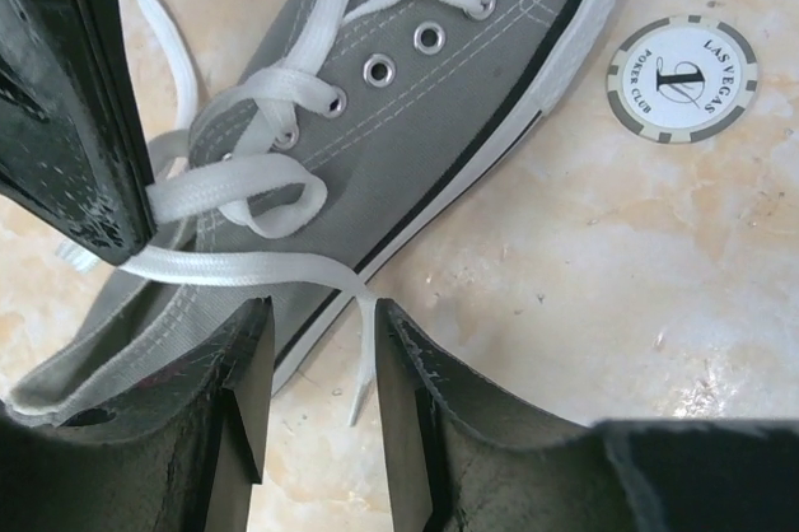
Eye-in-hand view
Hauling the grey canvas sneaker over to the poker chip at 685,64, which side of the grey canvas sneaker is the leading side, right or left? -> right
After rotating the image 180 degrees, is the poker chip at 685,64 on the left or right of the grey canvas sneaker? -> left
